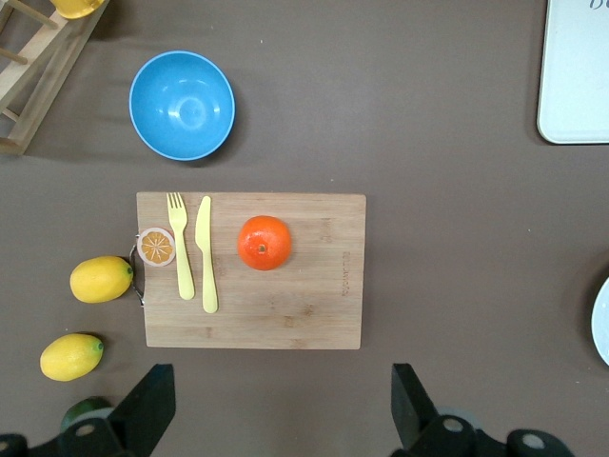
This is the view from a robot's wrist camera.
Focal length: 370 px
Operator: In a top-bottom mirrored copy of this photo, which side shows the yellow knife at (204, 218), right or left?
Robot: Left.
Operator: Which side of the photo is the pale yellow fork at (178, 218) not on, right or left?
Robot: Right.
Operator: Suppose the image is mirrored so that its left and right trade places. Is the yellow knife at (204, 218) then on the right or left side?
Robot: Right.
